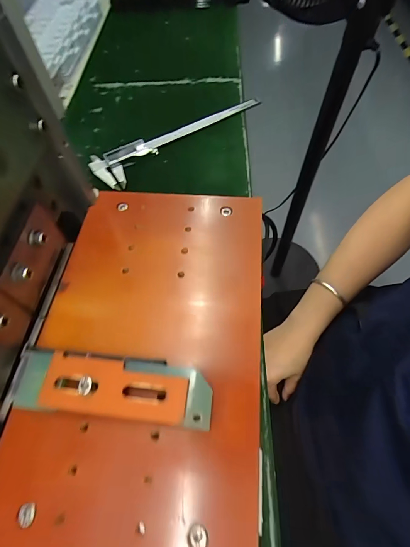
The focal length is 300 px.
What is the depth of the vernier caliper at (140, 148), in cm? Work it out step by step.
Edges: (88, 165), (258, 104)
Actual size ≈ 27.3 cm
Size in pixels = √((258 - 88)² + (165 - 104)²) = 181 px
Depth = focal length · actual size / size in pixels = 300 · 27.3 / 181 = 45.2 cm
